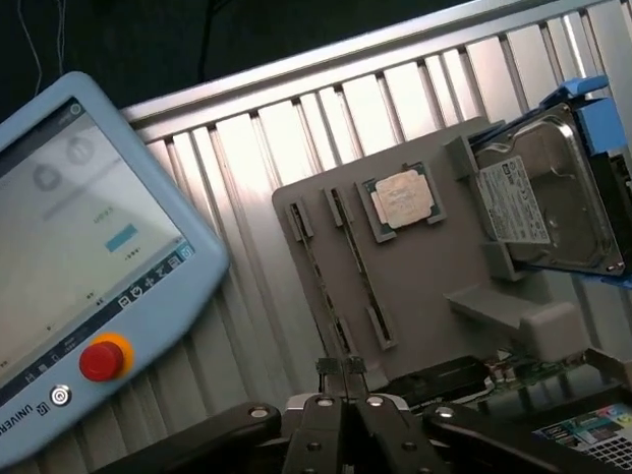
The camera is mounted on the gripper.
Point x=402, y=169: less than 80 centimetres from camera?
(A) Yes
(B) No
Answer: A
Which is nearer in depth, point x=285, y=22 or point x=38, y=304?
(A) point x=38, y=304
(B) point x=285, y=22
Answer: A
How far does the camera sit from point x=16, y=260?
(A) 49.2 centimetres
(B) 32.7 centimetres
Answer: B
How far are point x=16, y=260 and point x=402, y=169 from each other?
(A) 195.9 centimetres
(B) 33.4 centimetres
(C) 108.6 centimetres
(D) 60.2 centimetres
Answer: B
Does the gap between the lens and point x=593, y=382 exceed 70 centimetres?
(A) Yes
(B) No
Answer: B
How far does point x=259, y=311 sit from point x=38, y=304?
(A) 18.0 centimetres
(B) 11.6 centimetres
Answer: A
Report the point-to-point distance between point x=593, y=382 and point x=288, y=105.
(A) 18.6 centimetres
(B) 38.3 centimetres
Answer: B
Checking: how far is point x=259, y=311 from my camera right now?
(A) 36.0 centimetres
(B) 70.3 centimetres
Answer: A
